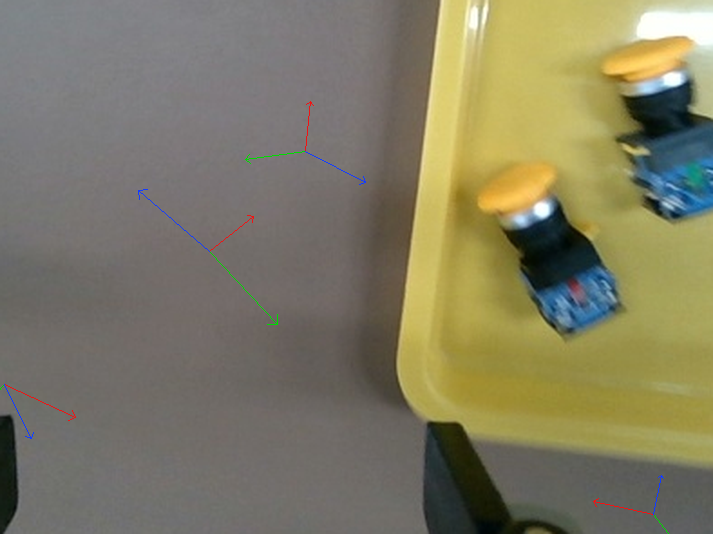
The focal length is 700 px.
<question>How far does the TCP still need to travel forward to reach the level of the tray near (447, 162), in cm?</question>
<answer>15.8 cm</answer>
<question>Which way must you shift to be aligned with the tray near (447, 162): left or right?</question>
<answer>Right</answer>
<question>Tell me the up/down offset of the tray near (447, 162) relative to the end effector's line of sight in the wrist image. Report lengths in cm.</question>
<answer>Up 5.1 cm</answer>
